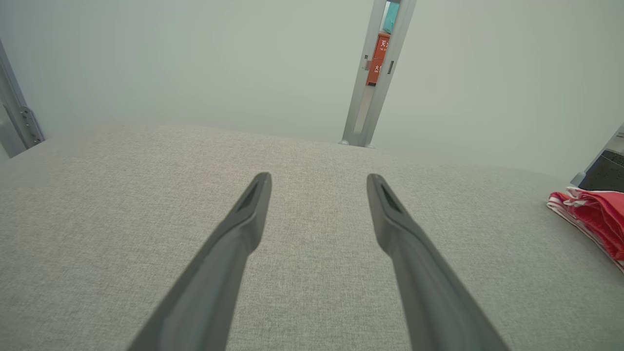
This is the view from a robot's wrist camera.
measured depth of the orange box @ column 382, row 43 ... 0.64m.
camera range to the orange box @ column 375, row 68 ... 0.67m.
